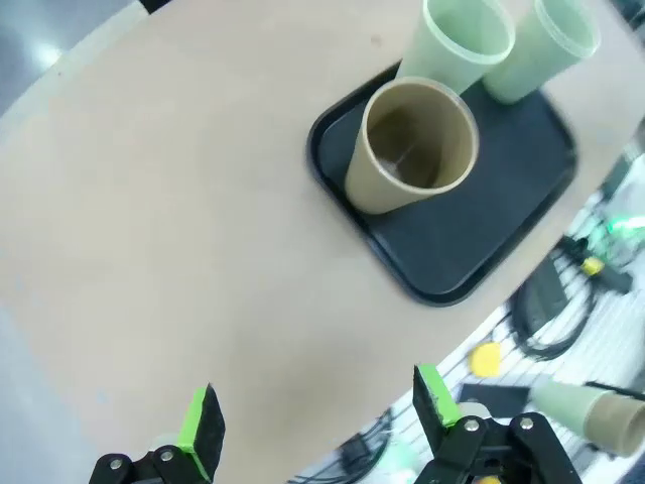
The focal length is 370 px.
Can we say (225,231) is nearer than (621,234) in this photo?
Yes

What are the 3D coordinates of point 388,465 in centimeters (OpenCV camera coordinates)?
(10.4, 34.0, 49.5)

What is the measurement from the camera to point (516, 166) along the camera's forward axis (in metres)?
0.407

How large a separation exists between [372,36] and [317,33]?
6.7 centimetres

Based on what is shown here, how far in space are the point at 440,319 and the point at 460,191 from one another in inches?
5.86

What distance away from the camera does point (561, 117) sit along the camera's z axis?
1.357 feet

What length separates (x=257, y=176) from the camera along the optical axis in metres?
0.383

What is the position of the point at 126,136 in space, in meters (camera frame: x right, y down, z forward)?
(-0.229, -0.129, 0.372)

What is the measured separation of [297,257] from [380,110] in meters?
0.178

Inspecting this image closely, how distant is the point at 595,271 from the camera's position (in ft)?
1.773

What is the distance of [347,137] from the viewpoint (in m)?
0.390

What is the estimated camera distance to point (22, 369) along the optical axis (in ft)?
1.156

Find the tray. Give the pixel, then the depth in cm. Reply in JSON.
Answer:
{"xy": [473, 232], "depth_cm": 40.0}

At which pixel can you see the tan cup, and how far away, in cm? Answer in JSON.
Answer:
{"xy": [412, 147], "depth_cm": 35.9}

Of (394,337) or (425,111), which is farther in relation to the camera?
(394,337)

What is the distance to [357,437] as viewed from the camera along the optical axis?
1.667 ft

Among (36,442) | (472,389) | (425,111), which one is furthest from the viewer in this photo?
(472,389)

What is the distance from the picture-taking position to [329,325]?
1.266ft

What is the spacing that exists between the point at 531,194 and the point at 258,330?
0.369 m
